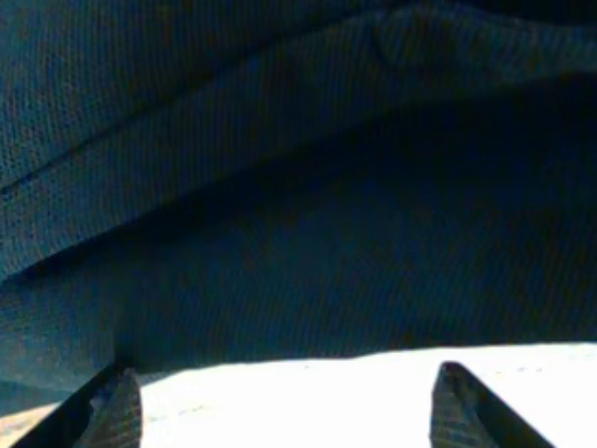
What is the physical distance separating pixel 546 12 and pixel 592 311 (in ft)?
0.130

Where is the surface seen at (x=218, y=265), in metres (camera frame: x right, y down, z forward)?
(-0.013, 0.007, 0.101)

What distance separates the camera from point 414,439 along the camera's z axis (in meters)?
0.121

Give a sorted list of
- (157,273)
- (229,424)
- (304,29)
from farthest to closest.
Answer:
(229,424), (157,273), (304,29)

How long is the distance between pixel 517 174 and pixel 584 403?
0.052 m

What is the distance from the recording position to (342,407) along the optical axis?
4.81 inches

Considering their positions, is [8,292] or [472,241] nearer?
[472,241]

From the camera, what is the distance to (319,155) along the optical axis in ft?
0.306

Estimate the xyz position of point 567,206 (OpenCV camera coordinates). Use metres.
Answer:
(0.035, -0.002, 0.082)

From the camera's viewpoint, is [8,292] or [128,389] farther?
[8,292]

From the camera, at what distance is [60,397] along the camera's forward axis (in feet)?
0.419

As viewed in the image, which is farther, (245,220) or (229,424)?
(229,424)

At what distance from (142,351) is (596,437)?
3.25 inches

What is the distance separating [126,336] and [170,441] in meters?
0.036

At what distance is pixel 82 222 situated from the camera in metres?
0.097

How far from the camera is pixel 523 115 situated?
84 millimetres

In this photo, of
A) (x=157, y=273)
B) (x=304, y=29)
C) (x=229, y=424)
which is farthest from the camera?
(x=229, y=424)

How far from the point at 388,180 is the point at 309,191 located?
0.040 feet

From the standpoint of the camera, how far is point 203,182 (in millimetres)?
94

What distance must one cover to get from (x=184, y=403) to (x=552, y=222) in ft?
0.269

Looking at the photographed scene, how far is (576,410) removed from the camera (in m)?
0.113

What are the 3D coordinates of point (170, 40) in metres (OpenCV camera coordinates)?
(-0.018, -0.026, 0.086)

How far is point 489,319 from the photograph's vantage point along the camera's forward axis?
89 mm
